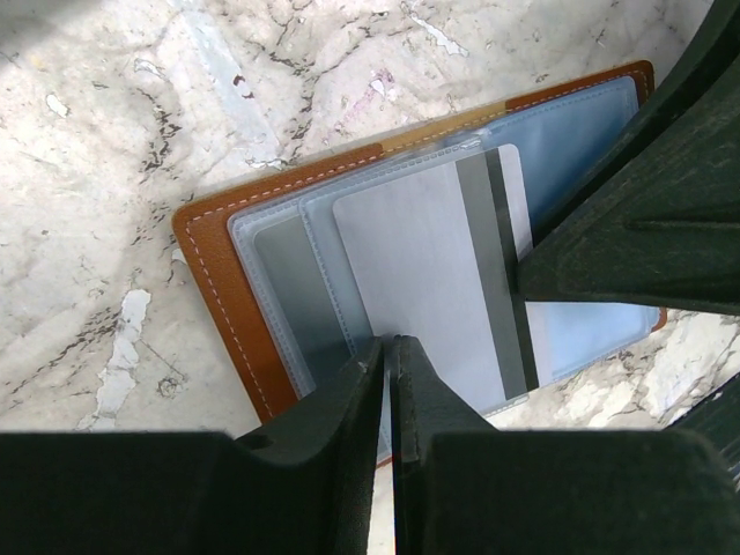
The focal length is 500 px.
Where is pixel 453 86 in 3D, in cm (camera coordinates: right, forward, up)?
(2.5, 14.5, 5.6)

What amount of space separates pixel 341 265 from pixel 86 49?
7.6 centimetres

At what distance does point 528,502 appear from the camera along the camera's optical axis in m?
0.030

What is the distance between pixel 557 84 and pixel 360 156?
6.9 centimetres

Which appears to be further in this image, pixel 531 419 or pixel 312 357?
pixel 531 419

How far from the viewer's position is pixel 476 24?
142mm

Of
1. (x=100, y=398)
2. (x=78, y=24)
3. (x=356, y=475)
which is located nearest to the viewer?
(x=356, y=475)

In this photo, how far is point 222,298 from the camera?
137 millimetres

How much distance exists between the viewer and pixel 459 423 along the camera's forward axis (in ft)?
0.263

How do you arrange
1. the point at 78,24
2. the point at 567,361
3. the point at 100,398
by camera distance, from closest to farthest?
the point at 78,24 → the point at 100,398 → the point at 567,361

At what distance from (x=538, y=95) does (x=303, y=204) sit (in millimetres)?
81

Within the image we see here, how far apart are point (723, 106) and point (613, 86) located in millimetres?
54

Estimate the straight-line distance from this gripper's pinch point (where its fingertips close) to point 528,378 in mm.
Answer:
56

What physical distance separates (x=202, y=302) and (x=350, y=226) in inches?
1.78

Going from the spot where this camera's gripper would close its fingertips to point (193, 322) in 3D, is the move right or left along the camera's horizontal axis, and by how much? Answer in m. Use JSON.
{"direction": "left", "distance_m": 0.054}

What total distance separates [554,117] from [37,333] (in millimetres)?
154

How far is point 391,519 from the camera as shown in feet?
0.605

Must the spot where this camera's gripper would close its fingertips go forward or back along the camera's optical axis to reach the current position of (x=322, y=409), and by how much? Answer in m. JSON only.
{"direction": "back", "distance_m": 0.060}

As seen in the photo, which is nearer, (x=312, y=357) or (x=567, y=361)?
(x=312, y=357)

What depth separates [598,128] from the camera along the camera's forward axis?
0.509 ft

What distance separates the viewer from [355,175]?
138mm

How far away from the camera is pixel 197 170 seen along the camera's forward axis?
13.0cm

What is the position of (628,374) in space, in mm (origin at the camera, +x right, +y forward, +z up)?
(111, 205, -41)

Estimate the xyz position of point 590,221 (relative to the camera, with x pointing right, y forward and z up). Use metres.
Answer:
(0.060, 0.132, 0.015)

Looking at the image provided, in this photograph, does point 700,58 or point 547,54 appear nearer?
point 700,58

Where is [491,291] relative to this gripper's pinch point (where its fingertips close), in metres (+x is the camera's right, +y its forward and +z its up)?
(0.033, 0.006, 0.016)

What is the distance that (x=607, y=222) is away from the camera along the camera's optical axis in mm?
131
